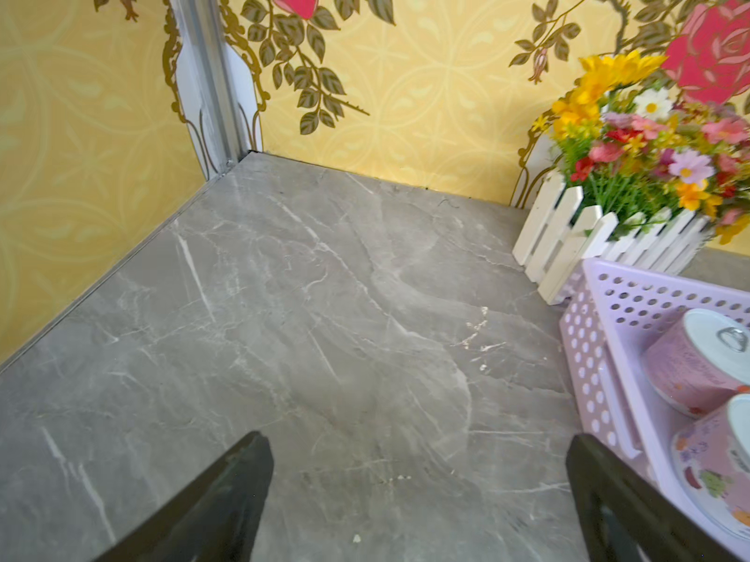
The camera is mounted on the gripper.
Q1. In which direction and by how much should the end effector translate sideways to align with the basket at column 626, row 303? No need to be exact.
A1. 22 centimetres right.

Q2. Where does the pink-labelled can at column 707, row 361 sit laterally compared with the fingertips? No need to be exact.
A2. 25 centimetres right.

Q3. Compute the depth of the basket at column 626, row 303 in camera coordinates. No need to be exact.
A3. 32 centimetres.

